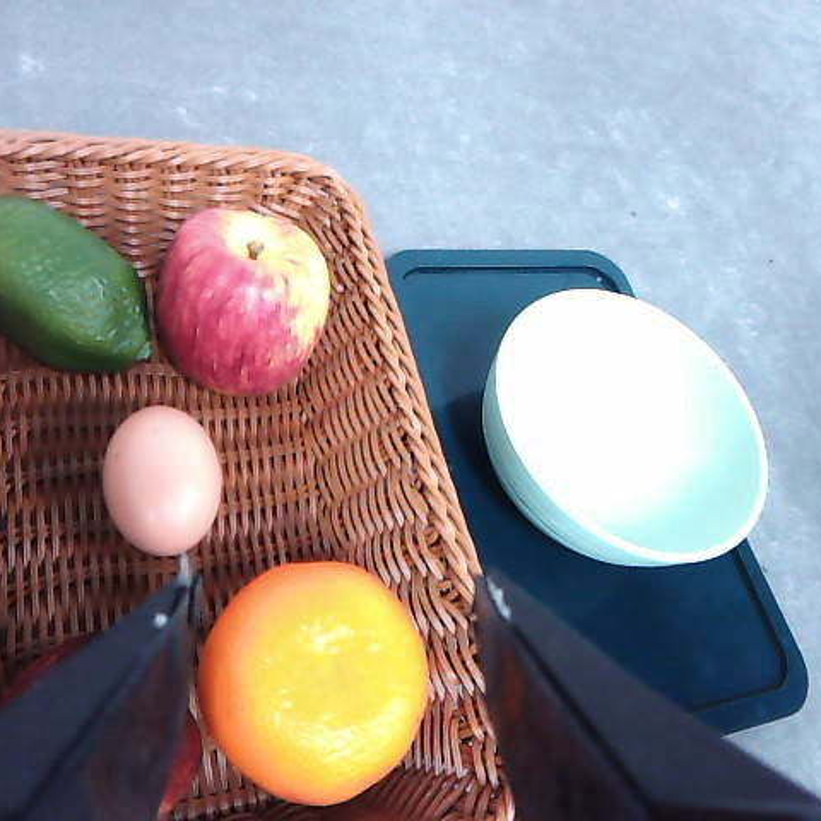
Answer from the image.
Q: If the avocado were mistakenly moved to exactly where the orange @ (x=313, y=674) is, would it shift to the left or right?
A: right
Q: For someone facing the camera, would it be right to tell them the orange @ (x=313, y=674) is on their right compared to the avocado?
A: no
